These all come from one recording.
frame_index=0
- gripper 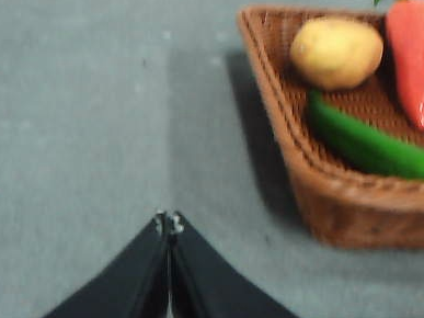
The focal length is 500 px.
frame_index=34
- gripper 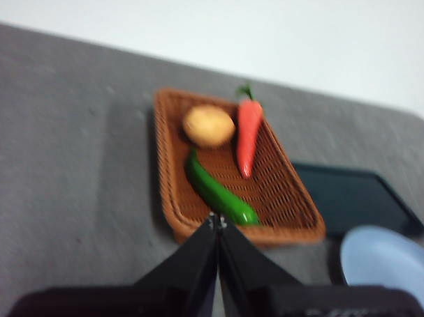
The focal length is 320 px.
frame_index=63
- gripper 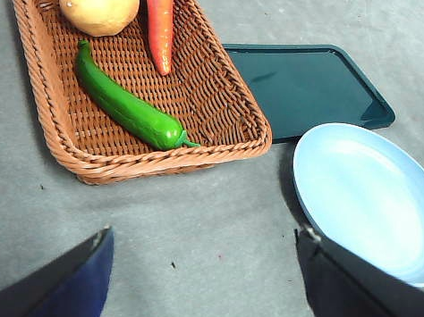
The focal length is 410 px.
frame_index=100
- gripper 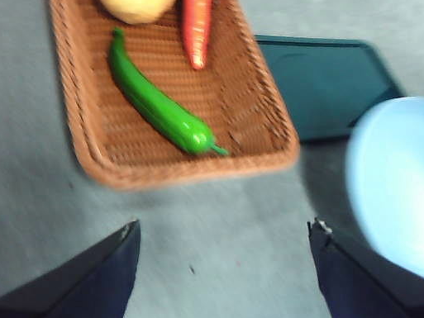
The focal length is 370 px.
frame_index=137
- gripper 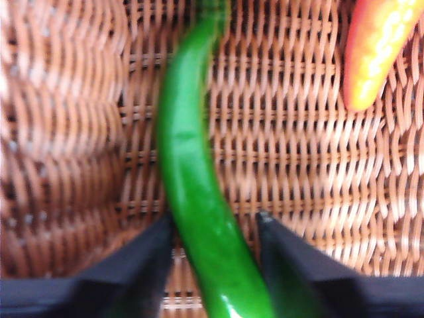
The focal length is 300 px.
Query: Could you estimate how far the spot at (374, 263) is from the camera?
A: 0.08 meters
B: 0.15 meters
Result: B
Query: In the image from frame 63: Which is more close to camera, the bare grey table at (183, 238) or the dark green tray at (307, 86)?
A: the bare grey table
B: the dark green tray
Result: A
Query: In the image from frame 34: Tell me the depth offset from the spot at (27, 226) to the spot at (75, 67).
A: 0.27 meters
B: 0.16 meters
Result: A
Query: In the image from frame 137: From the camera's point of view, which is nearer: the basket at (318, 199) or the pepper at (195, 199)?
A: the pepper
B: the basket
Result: A
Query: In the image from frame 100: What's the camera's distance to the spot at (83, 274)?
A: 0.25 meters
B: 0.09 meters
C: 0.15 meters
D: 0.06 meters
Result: B
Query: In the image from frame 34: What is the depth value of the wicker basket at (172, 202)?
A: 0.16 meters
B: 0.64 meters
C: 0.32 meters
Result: C
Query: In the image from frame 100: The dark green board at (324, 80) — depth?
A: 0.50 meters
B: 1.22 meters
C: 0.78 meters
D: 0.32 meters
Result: A
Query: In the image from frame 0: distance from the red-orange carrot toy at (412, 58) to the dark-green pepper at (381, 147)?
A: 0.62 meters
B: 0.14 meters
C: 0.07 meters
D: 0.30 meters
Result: B
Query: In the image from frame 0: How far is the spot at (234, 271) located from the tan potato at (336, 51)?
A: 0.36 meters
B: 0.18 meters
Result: A
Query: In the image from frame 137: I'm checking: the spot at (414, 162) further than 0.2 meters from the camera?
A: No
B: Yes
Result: A
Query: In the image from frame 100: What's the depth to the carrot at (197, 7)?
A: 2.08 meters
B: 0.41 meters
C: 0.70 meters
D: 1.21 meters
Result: B
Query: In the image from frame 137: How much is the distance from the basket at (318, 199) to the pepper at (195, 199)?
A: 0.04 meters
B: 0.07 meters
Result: B
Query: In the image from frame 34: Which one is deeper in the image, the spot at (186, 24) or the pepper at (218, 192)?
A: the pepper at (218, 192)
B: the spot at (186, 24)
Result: B
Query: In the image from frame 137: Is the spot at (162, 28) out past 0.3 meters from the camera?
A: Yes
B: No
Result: B
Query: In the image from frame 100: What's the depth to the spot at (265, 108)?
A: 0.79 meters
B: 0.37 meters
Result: B
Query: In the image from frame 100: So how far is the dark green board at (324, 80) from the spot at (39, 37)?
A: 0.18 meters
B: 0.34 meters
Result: B
